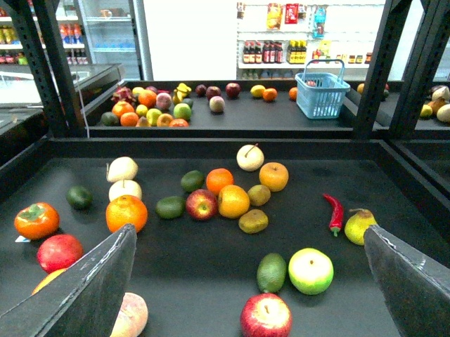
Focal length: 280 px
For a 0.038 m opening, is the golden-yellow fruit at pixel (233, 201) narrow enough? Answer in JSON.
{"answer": false}

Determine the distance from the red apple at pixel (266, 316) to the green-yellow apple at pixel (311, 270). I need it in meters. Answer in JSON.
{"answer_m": 0.131}

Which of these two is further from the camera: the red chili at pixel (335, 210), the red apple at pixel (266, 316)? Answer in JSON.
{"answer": "red chili"}

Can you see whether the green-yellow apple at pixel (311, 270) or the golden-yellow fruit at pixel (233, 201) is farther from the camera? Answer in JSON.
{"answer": "golden-yellow fruit"}

